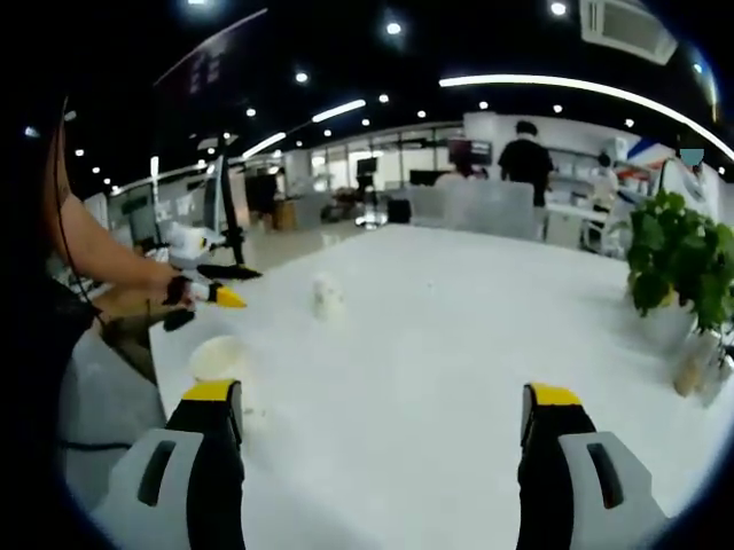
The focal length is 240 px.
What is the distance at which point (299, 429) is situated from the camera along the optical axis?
23.7 centimetres

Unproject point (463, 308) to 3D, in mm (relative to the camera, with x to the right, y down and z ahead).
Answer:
(170, 61, 469)

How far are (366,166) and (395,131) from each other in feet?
5.185

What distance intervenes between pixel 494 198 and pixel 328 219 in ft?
16.346

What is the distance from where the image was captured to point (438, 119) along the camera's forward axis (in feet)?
15.267

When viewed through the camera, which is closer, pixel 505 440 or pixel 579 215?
pixel 505 440

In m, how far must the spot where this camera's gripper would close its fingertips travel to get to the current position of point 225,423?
0.093

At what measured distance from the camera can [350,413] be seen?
263mm

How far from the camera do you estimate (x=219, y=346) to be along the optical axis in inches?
8.70

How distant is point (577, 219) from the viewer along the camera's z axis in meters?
1.870

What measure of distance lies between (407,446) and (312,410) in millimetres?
126

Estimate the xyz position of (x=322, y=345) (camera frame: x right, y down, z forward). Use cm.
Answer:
(-9.6, 11.3, 39.1)

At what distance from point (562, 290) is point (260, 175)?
239.24 inches

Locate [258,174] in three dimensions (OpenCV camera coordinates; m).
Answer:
(-2.888, -2.486, 4.903)

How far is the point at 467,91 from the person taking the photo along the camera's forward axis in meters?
3.319

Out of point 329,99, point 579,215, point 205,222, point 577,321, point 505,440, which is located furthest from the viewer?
point 329,99

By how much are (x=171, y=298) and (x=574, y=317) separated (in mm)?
761

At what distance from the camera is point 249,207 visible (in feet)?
16.457

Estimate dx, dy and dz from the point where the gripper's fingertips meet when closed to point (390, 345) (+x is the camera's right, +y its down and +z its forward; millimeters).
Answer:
(6, 53, 255)

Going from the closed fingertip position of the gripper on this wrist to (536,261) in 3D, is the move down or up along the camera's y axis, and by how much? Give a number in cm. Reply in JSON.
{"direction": "up", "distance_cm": 11.2}

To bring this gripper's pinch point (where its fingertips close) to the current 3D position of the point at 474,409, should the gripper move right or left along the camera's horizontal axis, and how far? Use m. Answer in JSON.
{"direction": "right", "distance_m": 0.104}

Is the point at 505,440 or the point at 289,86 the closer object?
the point at 505,440

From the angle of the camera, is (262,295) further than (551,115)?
No

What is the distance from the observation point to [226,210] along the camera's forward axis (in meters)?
0.690

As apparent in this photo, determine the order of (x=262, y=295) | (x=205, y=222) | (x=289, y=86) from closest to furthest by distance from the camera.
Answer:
(x=262, y=295)
(x=205, y=222)
(x=289, y=86)

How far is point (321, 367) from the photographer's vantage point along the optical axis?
0.342 metres

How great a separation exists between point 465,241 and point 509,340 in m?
0.646
